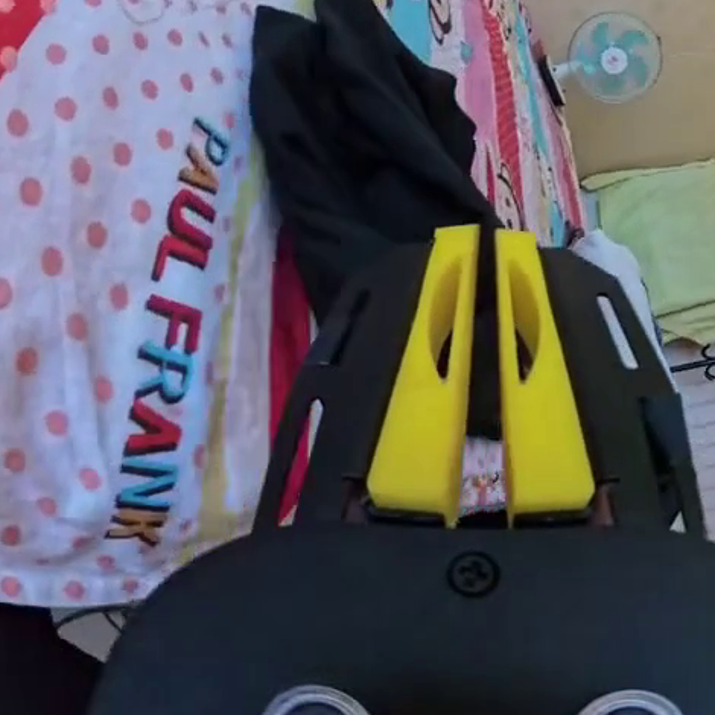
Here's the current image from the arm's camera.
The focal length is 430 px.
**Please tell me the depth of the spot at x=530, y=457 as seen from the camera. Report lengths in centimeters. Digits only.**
6.9

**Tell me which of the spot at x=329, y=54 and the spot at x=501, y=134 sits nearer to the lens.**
spot at x=329, y=54

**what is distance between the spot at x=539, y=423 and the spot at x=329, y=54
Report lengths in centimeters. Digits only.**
22.4

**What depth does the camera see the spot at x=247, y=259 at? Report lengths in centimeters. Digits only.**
19.4

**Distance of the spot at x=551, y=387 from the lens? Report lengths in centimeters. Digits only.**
7.4

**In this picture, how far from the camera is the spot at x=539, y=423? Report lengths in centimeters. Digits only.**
7.1

